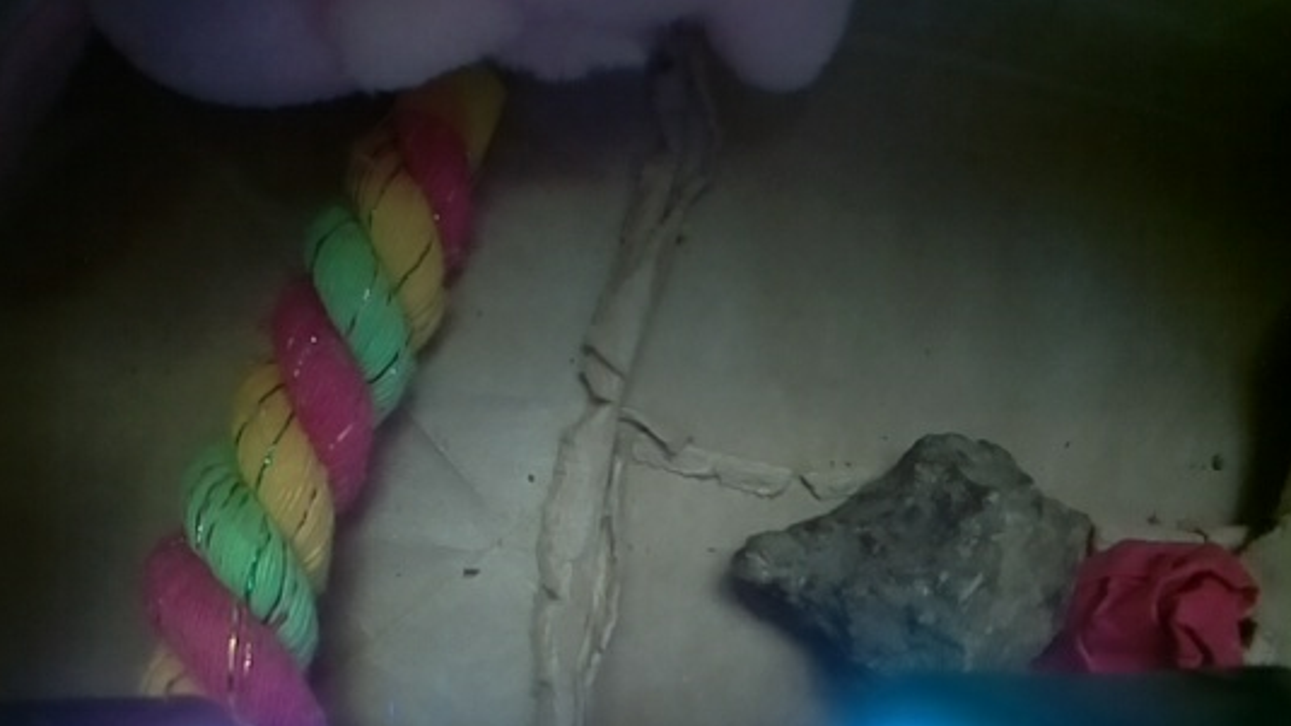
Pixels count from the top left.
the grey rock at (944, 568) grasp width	2.9 cm
